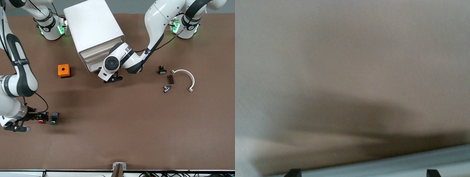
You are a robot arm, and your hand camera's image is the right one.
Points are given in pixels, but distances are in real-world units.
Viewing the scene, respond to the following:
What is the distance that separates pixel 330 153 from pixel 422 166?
0.281 ft

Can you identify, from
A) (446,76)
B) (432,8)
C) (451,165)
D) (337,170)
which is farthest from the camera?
(337,170)

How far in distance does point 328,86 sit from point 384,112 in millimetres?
49

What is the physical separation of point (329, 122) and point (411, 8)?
0.360 ft

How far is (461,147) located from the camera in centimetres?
18.1

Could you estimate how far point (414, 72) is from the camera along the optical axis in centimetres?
15.3

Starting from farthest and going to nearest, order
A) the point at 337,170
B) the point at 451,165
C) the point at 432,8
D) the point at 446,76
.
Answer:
1. the point at 337,170
2. the point at 451,165
3. the point at 446,76
4. the point at 432,8

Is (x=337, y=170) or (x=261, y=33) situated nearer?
(x=261, y=33)

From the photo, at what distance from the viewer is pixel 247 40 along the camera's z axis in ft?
0.501

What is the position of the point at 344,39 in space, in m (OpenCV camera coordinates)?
(-0.005, -0.033, 0.146)

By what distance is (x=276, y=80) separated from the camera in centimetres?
16.7

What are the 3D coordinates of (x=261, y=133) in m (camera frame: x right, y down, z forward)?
(-0.080, 0.040, 0.195)

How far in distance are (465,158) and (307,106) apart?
0.470ft

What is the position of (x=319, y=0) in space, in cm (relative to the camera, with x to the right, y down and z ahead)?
(-1.9, -5.3, 13.5)

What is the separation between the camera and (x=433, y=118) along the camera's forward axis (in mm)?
173

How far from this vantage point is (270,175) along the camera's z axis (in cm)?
22.4

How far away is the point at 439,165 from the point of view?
17.6cm

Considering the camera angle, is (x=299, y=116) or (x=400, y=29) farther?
(x=299, y=116)

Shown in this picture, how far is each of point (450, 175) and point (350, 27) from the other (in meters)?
0.147

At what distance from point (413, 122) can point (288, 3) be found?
12.8cm

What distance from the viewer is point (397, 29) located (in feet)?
0.456

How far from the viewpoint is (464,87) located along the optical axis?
155mm

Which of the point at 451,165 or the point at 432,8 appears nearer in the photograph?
the point at 432,8
